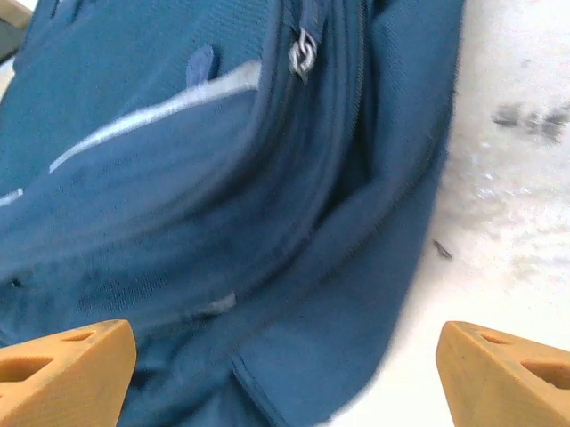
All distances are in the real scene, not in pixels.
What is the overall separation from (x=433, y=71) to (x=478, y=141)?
66 millimetres

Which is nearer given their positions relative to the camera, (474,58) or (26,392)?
(26,392)

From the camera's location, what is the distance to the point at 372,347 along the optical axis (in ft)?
0.51

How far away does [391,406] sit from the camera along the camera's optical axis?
166mm

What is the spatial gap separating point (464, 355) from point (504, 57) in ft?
0.54

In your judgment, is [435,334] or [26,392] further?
[435,334]

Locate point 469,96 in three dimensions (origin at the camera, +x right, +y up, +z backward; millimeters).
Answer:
(97, 60, -181)

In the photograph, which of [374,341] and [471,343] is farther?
[374,341]

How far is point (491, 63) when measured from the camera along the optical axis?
0.590ft

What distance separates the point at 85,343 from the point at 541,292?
16.9 centimetres

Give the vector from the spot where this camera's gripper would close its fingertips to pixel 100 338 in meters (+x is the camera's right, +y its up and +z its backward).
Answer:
(-0.042, 0.005, 0.014)

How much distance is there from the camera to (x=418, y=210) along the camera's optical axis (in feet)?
0.47

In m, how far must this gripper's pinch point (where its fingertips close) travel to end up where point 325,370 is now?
0.07

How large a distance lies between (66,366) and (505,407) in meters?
0.09

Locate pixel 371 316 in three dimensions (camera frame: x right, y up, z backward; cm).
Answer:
(3.8, -4.5, -15.1)

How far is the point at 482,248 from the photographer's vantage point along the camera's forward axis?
0.16 meters

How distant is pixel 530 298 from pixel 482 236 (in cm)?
3.2

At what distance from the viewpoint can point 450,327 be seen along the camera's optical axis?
87 mm

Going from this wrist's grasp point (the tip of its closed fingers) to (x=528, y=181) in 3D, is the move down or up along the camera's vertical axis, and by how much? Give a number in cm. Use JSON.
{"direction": "up", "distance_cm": 4.7}

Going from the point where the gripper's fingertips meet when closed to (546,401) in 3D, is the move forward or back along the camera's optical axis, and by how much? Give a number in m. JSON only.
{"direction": "back", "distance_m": 0.037}

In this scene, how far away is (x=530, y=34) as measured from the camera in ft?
0.57

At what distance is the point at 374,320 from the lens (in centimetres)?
15.2

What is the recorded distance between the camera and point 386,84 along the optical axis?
0.13 metres

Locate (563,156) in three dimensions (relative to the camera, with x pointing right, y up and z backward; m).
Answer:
(0.125, 0.025, -0.155)

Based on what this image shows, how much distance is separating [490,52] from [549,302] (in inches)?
4.98
